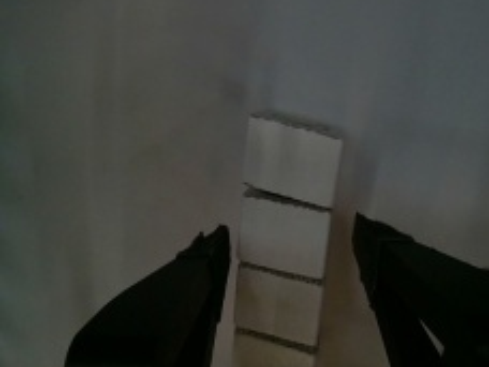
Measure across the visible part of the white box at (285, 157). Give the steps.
Physical span ≈ 3.7 cm
Opposite edges: (246, 147), (338, 171)
Span in pixels = √((338 − 246)² + (171 − 147)²) = 95 px
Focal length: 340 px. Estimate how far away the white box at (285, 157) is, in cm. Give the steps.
Distance from the camera = focal length × physical span ÷ span in pixels = 340 × 3.7 ÷ 95 = 13.2 cm
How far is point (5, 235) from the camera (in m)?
0.203
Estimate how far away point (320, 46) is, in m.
0.150
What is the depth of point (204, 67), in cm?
16.3
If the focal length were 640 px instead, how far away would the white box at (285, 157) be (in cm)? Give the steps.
Distance from the camera = focal length × physical span ÷ span in pixels = 640 × 3.7 ÷ 95 = 24.9 cm
